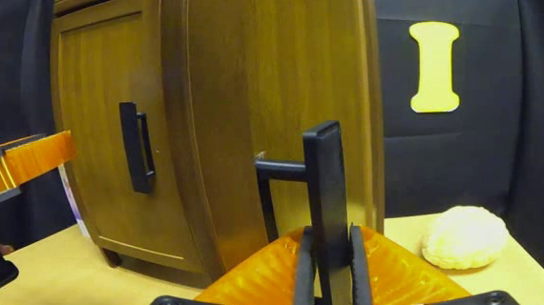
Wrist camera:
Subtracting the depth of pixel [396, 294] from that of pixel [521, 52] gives 0.41 m.
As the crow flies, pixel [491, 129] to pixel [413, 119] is 0.19 m.
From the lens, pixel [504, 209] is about 0.60 m away.
